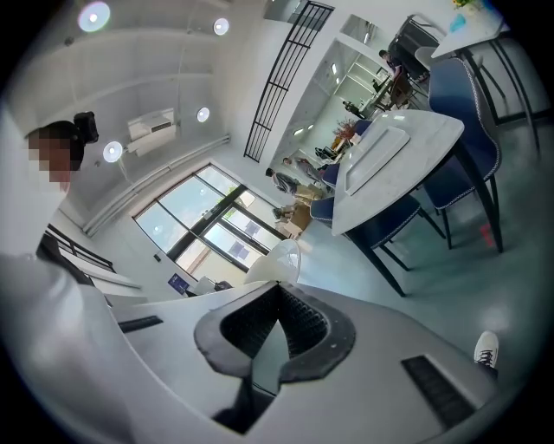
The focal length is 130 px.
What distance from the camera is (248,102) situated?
353.8 cm

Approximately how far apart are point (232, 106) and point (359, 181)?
17.702 ft

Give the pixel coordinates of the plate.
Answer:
(275, 260)

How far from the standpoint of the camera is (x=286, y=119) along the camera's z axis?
3.675 meters

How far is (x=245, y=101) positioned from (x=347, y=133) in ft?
14.554

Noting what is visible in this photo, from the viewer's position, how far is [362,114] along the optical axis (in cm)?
367.8

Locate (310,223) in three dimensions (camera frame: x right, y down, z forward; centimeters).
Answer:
(99.2, 19.0, 395.2)

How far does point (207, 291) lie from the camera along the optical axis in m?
2.217

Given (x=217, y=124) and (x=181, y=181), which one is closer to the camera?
(x=181, y=181)

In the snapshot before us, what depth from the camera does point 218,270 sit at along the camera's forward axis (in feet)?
10.085

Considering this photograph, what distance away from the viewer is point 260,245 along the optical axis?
383.8cm

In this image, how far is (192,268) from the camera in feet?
9.255

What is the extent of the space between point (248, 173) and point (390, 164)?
4776 millimetres

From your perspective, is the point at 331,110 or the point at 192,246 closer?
the point at 192,246

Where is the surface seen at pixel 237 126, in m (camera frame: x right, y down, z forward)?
(-1.543, -3.465, 4.292)

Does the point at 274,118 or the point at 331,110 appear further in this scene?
the point at 331,110

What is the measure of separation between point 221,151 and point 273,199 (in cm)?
298.7

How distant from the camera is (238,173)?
452.6 cm
